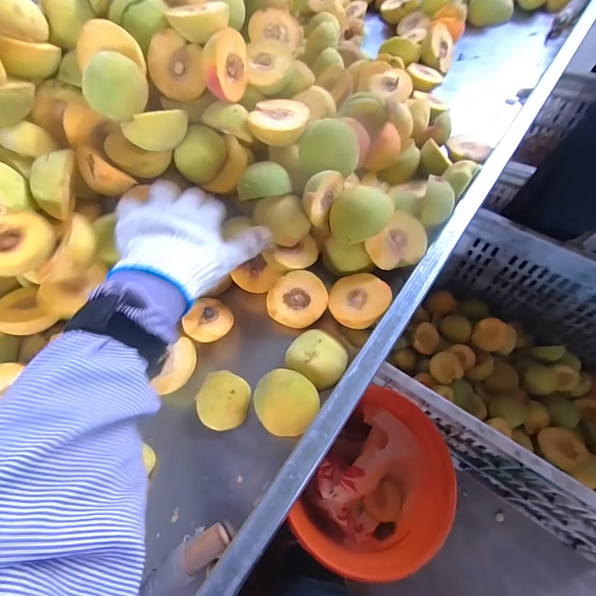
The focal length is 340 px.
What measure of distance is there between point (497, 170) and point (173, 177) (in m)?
0.375

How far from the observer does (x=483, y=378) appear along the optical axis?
2.094ft

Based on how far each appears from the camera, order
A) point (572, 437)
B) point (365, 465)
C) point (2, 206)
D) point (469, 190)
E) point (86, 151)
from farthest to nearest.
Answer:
point (572, 437) > point (365, 465) > point (469, 190) > point (86, 151) > point (2, 206)

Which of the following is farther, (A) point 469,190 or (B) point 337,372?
(A) point 469,190

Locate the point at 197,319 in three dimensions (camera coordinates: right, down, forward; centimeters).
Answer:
(-10.5, 2.3, 35.9)

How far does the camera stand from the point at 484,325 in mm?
683

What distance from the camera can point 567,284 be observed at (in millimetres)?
598

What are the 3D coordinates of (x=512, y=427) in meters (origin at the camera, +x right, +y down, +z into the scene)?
(0.368, 0.223, 0.589)

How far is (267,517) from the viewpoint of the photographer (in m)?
0.264

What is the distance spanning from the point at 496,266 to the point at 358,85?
1.372 ft

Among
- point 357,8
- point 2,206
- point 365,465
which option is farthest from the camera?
point 357,8

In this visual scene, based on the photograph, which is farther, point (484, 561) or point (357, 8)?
point (357, 8)

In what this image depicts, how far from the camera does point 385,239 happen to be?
36.2 centimetres

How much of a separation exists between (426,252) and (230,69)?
0.890 feet

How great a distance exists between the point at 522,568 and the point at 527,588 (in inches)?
1.05

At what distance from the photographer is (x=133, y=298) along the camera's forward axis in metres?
0.227

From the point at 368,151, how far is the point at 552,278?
1.443ft

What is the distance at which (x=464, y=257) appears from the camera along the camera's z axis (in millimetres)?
693

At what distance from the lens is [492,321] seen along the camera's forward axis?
679 mm

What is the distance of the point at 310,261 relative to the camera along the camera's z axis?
0.374 metres

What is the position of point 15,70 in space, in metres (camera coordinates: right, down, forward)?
(-0.266, -0.215, 0.323)

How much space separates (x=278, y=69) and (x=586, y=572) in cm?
90.9

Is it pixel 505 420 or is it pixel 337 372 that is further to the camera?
pixel 505 420
